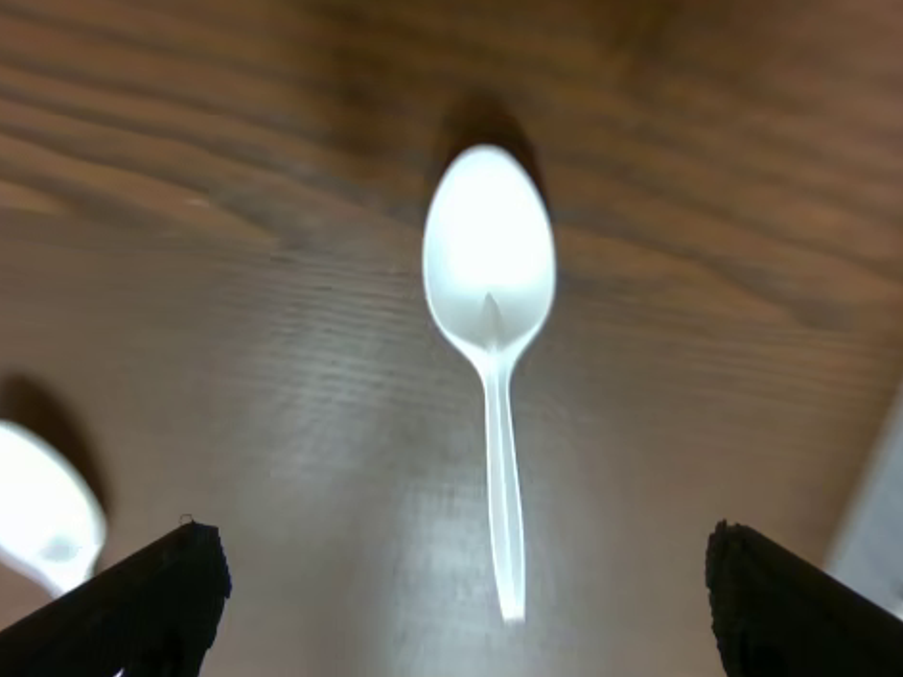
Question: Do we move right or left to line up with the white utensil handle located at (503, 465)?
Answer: Right

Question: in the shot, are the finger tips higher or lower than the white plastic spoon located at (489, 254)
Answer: Lower

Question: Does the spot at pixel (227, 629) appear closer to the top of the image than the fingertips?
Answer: No

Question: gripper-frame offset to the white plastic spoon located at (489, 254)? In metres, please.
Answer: Right by 0.009 meters / up by 0.019 meters / forward by 0.090 meters

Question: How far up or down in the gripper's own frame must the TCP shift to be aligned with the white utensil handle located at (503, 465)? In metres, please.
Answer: Down by 0.054 meters

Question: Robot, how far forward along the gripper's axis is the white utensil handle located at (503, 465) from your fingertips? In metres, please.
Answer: 0.094 meters

